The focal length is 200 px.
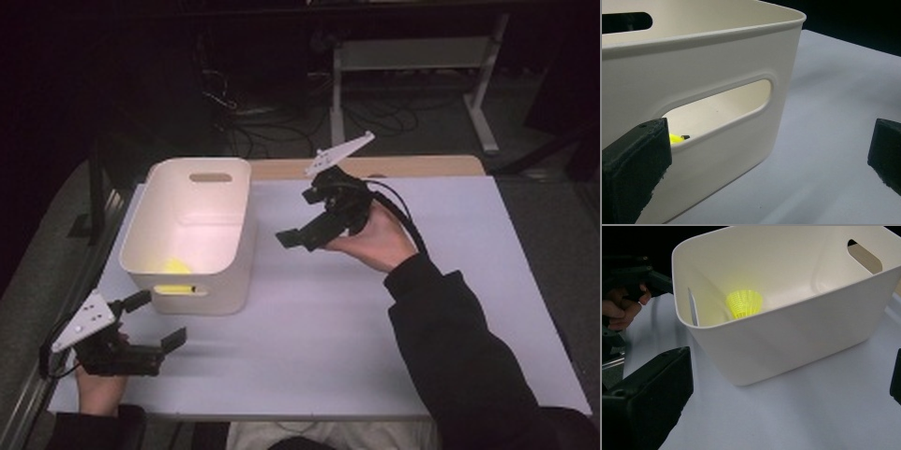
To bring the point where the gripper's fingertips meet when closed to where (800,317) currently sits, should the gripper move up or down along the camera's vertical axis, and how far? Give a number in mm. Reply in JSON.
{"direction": "up", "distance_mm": 29}

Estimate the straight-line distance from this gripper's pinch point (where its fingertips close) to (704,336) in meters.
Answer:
0.102

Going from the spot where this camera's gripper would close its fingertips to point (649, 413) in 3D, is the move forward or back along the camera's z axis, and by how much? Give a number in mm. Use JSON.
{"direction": "back", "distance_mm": 47}

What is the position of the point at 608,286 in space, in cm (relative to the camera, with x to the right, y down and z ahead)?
(-18.5, -6.7, 28.0)

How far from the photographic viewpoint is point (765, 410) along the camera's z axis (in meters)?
0.274

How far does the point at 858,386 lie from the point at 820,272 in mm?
223

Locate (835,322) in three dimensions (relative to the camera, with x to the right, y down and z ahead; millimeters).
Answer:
(98, -18, 227)

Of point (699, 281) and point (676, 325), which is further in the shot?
point (676, 325)

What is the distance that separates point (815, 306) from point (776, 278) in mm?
197

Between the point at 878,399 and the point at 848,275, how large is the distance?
0.199 metres

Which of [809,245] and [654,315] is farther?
[654,315]

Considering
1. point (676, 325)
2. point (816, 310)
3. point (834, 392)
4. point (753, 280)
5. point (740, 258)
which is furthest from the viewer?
point (676, 325)

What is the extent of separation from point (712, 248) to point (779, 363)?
0.644 ft

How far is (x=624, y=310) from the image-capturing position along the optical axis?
1.076 ft

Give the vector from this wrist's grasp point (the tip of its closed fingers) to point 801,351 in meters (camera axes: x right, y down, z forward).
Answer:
(0.045, 0.009, 0.147)

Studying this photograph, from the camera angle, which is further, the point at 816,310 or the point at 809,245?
the point at 809,245

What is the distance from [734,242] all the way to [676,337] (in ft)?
0.643

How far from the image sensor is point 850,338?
27.1cm

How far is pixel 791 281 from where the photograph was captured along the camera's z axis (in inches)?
15.09

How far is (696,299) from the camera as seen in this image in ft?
0.991

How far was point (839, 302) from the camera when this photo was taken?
19.9cm

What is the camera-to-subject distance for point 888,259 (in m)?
0.236

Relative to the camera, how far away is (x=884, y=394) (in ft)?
0.835

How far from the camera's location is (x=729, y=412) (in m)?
0.282

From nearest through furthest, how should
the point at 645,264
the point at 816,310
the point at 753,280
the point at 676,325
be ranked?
1. the point at 816,310
2. the point at 645,264
3. the point at 753,280
4. the point at 676,325

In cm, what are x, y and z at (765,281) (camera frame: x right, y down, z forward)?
(2.6, -10.3, 37.0)

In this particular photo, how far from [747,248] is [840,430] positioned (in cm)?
29.4
